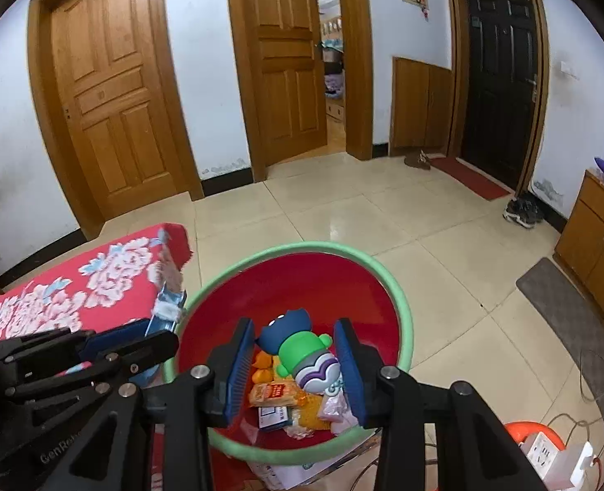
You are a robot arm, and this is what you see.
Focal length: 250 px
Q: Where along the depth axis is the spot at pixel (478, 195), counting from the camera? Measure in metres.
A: Roughly 1.49 metres
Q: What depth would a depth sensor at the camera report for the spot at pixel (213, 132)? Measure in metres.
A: Roughly 1.40 metres
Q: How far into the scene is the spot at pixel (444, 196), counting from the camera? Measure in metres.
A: Roughly 1.47 metres
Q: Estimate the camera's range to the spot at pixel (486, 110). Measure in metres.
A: Roughly 1.58 metres
